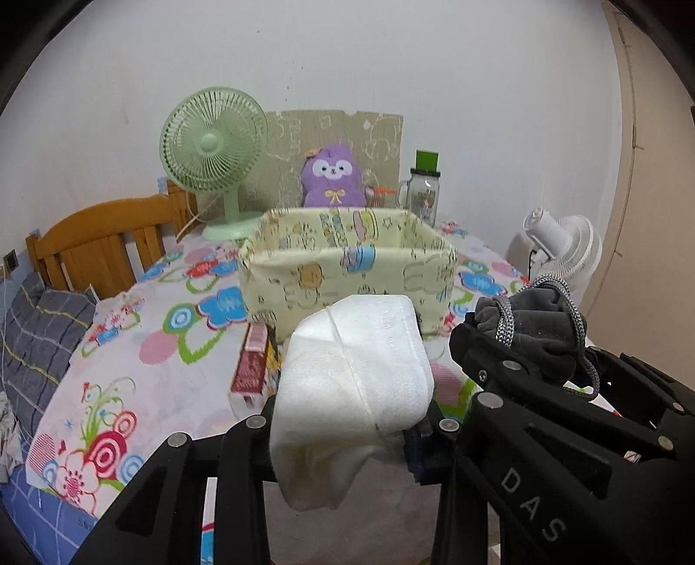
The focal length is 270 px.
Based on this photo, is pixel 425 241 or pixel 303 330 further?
pixel 425 241

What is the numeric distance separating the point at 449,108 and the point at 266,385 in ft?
2.563

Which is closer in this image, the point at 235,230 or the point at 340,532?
the point at 340,532

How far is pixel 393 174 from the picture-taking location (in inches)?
25.91

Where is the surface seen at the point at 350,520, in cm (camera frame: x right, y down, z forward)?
(0.0, 13.5, 12.6)

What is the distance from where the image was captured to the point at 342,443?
6.8cm

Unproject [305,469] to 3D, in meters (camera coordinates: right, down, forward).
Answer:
(-0.013, 0.048, 0.066)

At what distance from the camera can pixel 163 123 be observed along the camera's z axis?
0.463 m

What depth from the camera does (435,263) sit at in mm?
225

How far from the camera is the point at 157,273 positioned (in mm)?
391

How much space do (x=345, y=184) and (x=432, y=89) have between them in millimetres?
389

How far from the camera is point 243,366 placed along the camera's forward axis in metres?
0.168

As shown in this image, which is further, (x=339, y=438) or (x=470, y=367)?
(x=470, y=367)

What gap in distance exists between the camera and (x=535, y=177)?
0.679 meters

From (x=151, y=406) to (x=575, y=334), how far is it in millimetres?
303

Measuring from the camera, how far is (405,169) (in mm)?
651

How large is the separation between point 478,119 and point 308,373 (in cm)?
83.5
